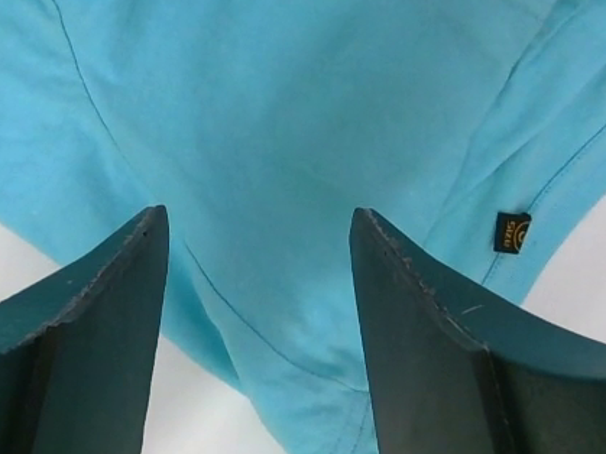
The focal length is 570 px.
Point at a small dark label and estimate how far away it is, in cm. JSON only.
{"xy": [511, 232], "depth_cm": 22.4}
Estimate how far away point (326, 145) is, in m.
0.219
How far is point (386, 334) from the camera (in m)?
0.109
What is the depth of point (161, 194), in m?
0.216
